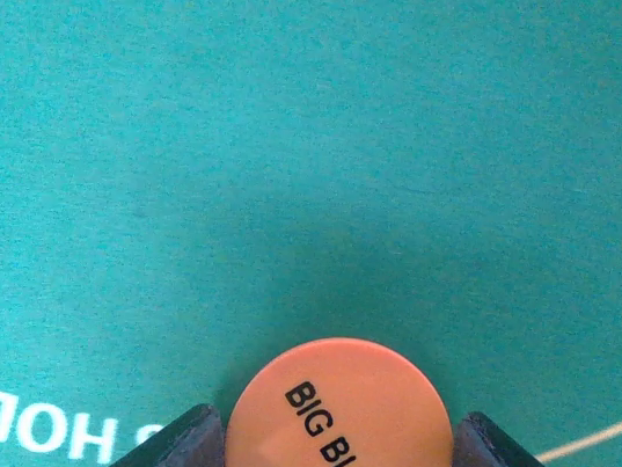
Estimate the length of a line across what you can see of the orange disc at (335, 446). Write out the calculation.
Actual size ≈ 4.6 cm
Opposite edges: (226, 446), (452, 446)
Size in pixels = 452 - 226 = 226 px
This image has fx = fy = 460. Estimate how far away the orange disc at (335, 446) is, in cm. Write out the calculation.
Distance = focal length · actual size / size in pixels = 460 · 4.6 / 226 = 9.4 cm
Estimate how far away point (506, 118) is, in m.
0.098
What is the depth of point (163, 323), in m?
0.096
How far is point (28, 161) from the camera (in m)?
0.093
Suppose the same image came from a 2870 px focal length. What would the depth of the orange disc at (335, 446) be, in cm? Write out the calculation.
Distance = focal length · actual size / size in pixels = 2870 · 4.6 / 226 = 58.4 cm
